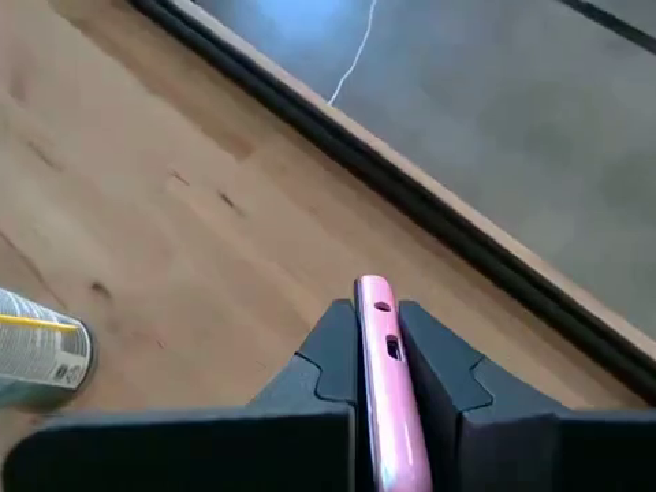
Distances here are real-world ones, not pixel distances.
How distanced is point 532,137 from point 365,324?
1.57m

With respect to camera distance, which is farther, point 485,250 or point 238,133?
point 238,133

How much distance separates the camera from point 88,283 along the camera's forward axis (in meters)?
0.34

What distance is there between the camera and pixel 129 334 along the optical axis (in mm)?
326

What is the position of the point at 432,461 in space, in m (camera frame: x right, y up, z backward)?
(0.017, -0.036, -0.073)

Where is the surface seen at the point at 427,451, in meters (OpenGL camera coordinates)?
(0.017, -0.034, -0.073)

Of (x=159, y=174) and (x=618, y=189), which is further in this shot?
(x=618, y=189)

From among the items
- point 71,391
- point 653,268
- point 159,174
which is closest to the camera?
point 71,391

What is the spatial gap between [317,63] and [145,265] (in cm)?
151.1

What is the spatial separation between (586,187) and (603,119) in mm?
300

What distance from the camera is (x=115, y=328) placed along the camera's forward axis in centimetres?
32.8

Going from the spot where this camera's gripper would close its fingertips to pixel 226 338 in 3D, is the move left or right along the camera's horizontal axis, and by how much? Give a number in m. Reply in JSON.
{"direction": "left", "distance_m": 0.088}

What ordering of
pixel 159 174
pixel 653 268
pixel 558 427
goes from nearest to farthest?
pixel 558 427, pixel 159 174, pixel 653 268

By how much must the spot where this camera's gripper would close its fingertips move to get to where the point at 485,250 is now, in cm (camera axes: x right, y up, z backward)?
(10.8, 1.5, -23.1)

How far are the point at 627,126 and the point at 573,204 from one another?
0.40 metres

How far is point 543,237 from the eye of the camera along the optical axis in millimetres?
1300

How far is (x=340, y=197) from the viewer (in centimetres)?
37.3

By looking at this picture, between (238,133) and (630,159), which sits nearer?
(238,133)

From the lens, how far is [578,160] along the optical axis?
1.41 meters

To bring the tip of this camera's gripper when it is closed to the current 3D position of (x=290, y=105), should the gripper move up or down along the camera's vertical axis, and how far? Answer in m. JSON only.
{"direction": "up", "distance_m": 0.144}

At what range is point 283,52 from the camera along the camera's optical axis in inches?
67.41

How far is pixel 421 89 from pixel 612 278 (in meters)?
0.88

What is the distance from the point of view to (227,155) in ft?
1.27

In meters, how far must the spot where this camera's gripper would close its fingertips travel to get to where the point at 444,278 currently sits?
0.25

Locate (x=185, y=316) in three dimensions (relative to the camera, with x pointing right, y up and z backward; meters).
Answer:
(-0.105, -0.052, -0.331)

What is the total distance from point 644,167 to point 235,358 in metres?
1.56

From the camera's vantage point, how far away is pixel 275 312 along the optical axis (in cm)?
33.3
